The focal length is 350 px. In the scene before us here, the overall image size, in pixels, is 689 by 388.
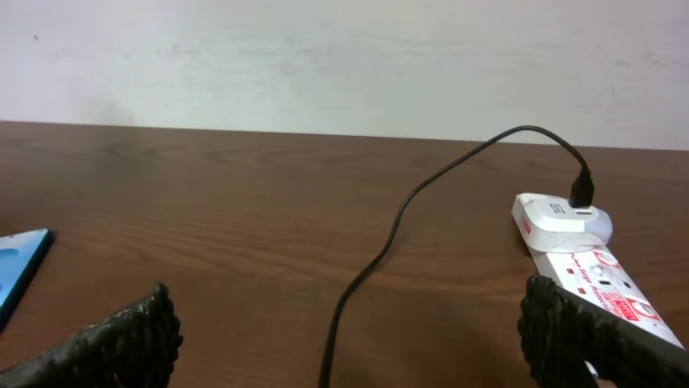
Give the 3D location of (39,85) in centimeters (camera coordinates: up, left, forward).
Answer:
(21.1, 59.6, 68.3)

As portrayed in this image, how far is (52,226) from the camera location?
417mm

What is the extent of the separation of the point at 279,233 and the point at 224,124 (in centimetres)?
35.3

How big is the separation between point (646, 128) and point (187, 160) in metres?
0.72

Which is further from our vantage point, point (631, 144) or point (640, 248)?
point (631, 144)

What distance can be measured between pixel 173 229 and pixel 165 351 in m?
0.35

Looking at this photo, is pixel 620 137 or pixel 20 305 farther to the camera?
pixel 620 137

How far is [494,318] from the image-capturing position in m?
0.29

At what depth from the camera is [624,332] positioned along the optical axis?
64 millimetres

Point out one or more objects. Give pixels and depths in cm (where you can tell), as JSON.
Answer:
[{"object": "pale wall", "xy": [324, 54], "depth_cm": 56.5}, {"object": "socket", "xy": [603, 285], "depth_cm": 28.1}, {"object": "cable", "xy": [396, 226]}]

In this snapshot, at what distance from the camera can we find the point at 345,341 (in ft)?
0.90

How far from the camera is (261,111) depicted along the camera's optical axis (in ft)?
2.08

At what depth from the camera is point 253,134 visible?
0.65 meters

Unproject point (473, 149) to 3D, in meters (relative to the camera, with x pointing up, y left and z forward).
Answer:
(0.070, -0.215, 0.567)

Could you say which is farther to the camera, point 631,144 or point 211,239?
point 631,144

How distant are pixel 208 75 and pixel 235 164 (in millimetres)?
191

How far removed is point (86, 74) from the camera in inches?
25.78

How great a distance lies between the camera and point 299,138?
625mm
